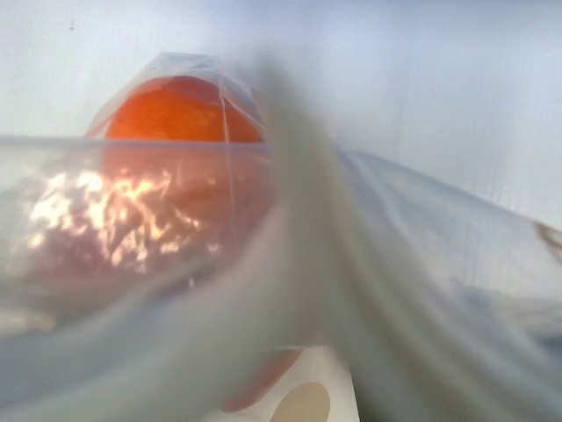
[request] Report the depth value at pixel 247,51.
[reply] 0.197 m
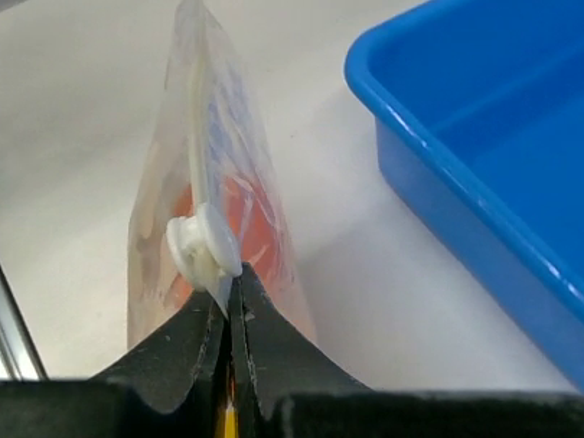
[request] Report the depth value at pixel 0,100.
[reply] 0.544 m
